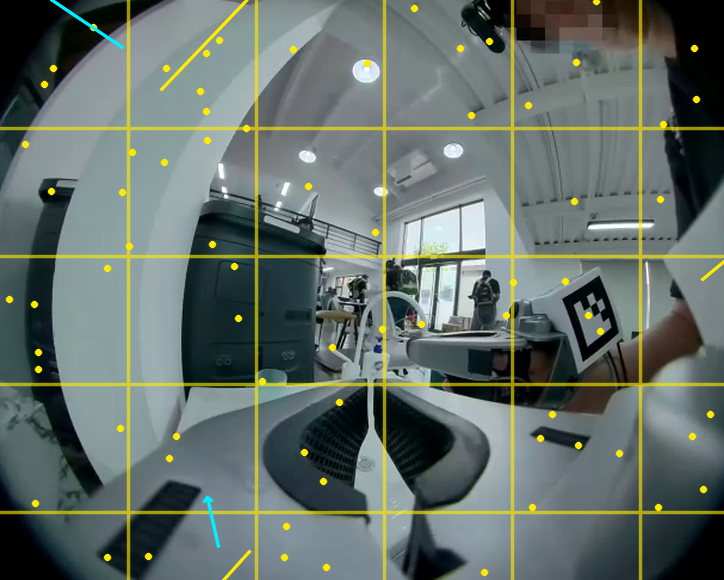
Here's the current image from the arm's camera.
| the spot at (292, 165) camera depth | 15.0 feet |
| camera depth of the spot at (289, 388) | 1.6 feet |
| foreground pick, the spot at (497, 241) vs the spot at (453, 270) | the spot at (497, 241) |
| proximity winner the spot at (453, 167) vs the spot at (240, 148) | the spot at (240, 148) |
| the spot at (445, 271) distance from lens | 17.7 feet |
